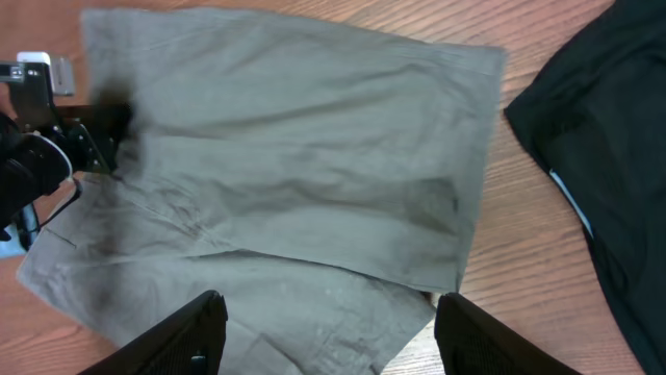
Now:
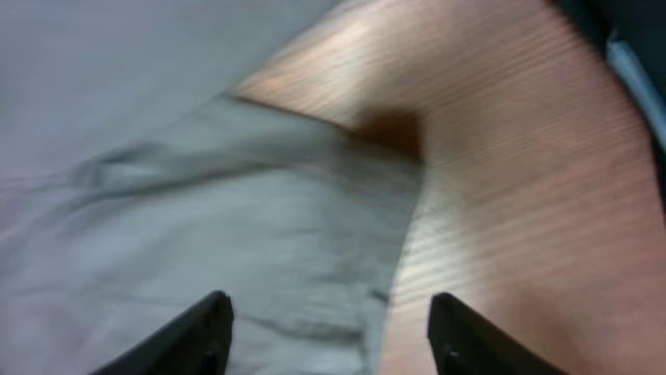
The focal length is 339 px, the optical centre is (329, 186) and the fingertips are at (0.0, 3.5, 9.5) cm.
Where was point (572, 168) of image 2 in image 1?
[541, 237]
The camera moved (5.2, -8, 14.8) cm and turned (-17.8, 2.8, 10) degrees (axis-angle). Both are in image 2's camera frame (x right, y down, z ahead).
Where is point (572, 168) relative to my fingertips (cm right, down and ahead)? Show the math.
Match in image 1: (541, 237)
Lens distortion: small
Corrected for the turn = (541, 237) rotated by (17.8, -2.8, -10) degrees = (519, 95)
Shift in y = 95 - 168 = -73 px
Pixels from centre = 95 - 186 = -91 px
Depth = (focal length * move down - pixels from centre * move ahead) / shift = (339 * (-8) - (-91) * 14.8) / (-73) = (-2712 - (-1346.8)) / (-73) = -1365.2 / (-73) = 18.7 cm
Right of the camera: about 13.6 cm
Down from the camera: about -1.0 cm
Offset = (right, down, depth) - fingertips = (13.6, -1.0, 18.7) - (0.0, 3.5, 9.5) = (13.6, -4.5, 9.2) cm
Would closing now pinch that exact spot? no
